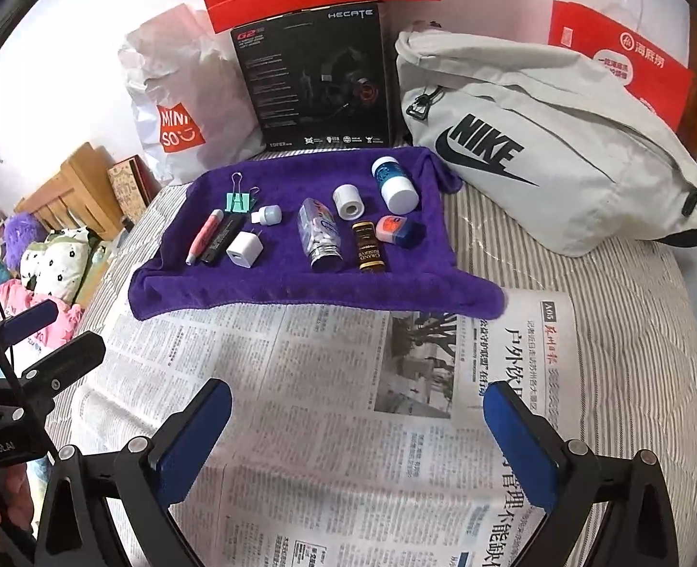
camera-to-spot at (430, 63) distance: 26.2 centimetres
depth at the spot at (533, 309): 22.9 centimetres
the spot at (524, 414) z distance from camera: 7.6 centimetres
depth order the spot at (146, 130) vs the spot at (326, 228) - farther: The spot at (146, 130)
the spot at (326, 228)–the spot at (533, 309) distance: 21.0 centimetres
